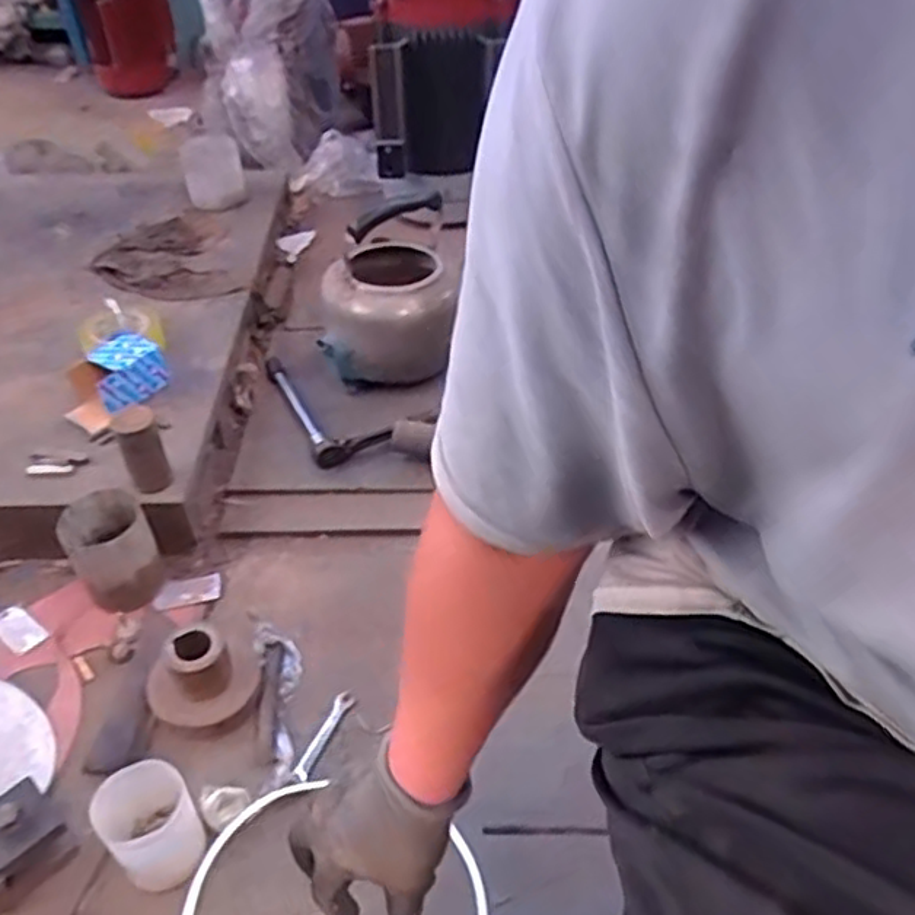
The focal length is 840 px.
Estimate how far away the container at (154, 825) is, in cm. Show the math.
Edge pixels: (118, 770), (182, 883)
Physical size across the view ≈ 11.7 cm
Apparent size = √((182 − 118)² + (883 − 770)²) = 130 px
Depth = focal length × physical size / apparent size = 840 × 11.7 / 130 = 75.6 cm
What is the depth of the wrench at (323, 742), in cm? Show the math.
Edge pixels: (350, 693), (296, 781)
Physical size across the view ≈ 10.6 cm
Apparent size = √((350 − 296)² + (781 − 693)²) = 103 px
Depth = focal length × physical size / apparent size = 840 × 10.6 / 103 = 86.4 cm
